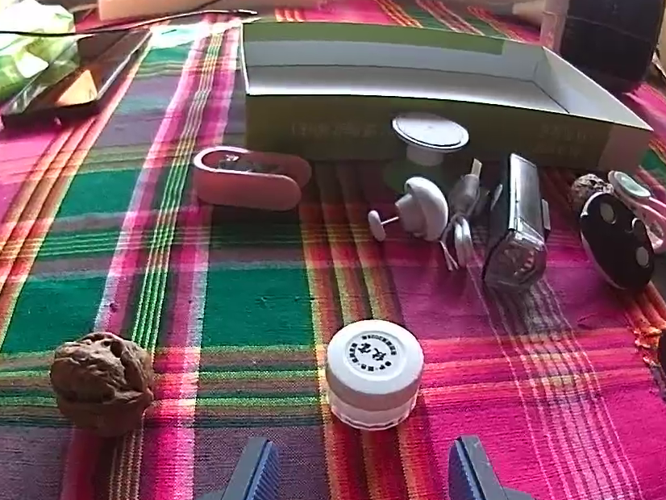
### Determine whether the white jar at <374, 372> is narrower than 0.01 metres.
no

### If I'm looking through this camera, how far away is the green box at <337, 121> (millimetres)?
Its depth is about 215 millimetres.

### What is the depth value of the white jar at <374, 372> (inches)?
About 5 inches.

